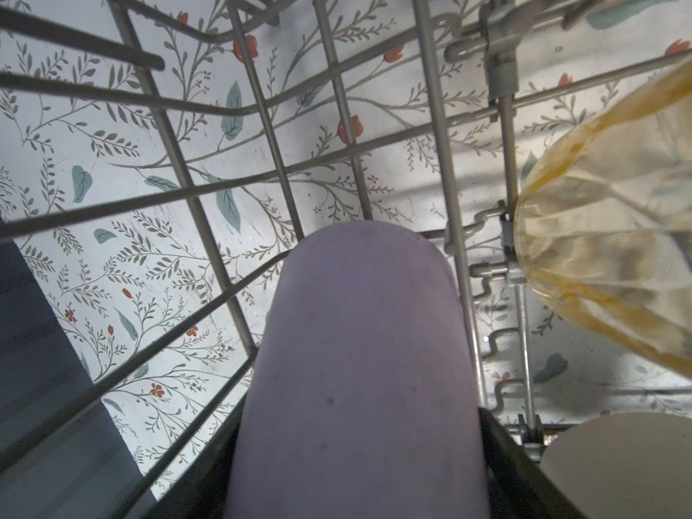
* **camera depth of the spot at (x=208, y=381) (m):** 0.27
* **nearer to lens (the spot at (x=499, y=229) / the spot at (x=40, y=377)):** spot at (x=499, y=229)
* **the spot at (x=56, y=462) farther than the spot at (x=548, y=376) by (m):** 0.17
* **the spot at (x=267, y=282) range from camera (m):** 0.22
